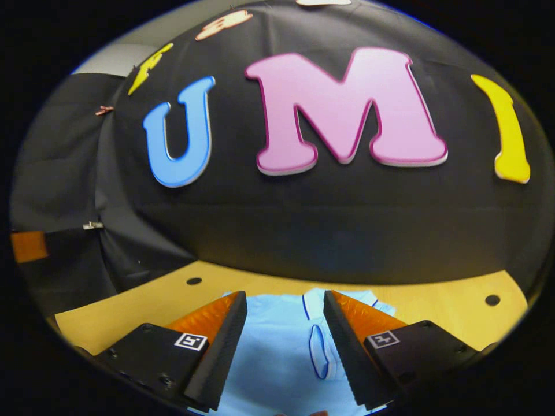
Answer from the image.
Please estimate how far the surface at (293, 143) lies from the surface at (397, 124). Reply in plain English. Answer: The direct distance between the surface at (293, 143) and the surface at (397, 124) works out to 19 centimeters.
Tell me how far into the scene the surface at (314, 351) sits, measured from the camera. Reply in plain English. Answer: Seen from the camera, the surface at (314, 351) lies at a depth of 22 centimeters.
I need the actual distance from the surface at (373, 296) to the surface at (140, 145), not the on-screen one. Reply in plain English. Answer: distance from the surface at (373, 296) to the surface at (140, 145) is roughly 86 centimeters
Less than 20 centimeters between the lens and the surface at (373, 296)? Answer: No.
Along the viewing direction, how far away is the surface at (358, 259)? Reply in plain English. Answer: The camera depth at the surface at (358, 259) is 37 centimeters.
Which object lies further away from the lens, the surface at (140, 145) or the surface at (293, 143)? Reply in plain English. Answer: Of the surface at (140, 145) and the surface at (293, 143), the one farther from the camera is the surface at (140, 145).
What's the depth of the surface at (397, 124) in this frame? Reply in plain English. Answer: In this image, the depth of the surface at (397, 124) is roughly 24 centimeters.
